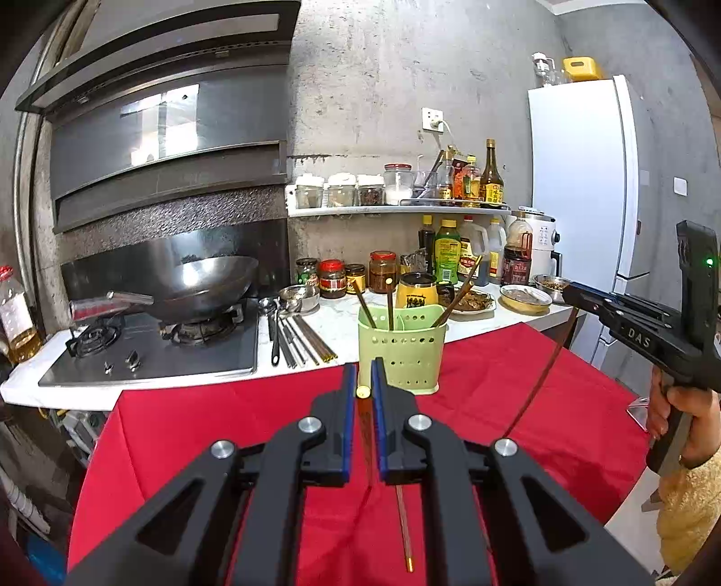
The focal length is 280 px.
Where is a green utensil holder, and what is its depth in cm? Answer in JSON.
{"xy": [411, 350], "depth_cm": 41.7}
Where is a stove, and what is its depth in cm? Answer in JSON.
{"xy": [174, 349], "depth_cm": 55.6}
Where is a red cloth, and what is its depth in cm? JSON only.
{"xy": [577, 428], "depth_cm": 31.7}
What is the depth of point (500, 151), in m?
0.94
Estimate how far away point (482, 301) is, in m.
0.77
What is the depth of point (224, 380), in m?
0.47
